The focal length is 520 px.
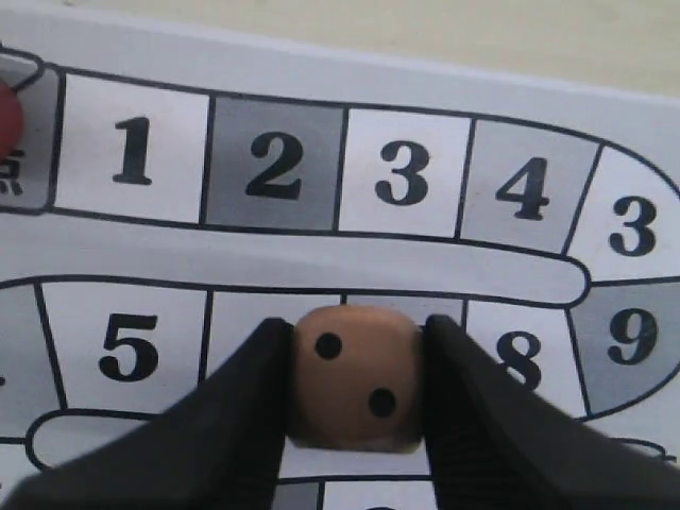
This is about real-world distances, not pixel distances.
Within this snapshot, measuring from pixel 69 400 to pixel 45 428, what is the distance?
12 mm

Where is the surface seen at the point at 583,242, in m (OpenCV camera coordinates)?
(0.092, 0.003, 0.198)

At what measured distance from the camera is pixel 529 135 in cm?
19.4

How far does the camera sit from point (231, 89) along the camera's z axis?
17.9 cm

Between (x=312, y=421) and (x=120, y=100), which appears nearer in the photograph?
(x=312, y=421)

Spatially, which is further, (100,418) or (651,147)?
(651,147)

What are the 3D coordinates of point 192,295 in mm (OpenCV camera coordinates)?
(-50, 21, 179)

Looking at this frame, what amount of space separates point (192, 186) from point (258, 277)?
0.126 feet

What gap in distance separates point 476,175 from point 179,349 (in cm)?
12.2

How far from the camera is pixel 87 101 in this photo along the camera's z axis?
0.172 m

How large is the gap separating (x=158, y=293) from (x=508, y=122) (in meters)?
0.138

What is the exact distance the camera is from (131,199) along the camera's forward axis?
0.175m

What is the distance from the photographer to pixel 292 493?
188 mm

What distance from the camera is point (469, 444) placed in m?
0.085

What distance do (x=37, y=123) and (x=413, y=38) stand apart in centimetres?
12.9

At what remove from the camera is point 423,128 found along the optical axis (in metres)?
0.189

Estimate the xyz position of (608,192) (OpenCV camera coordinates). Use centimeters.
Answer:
(10.1, -1.6, 19.9)

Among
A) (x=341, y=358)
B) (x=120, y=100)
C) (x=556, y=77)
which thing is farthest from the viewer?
(x=556, y=77)

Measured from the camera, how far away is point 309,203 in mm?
184

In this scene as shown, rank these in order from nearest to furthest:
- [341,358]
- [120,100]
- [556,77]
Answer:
1. [341,358]
2. [120,100]
3. [556,77]

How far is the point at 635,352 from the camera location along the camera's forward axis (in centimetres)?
20.4

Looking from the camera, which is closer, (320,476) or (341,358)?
(341,358)

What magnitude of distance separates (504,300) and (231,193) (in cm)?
10.7
